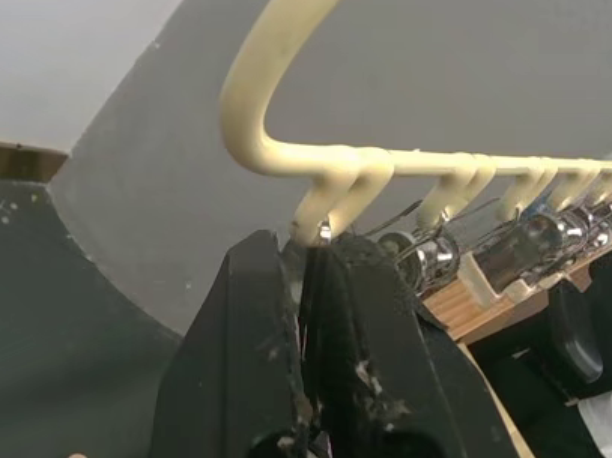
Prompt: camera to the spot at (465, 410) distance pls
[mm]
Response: 67

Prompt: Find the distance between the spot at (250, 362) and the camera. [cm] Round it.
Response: 7

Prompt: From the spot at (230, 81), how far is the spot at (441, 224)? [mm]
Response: 60

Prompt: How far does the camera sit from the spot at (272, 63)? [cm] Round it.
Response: 7

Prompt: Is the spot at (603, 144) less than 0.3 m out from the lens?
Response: no

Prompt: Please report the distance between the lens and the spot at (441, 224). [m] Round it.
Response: 0.12

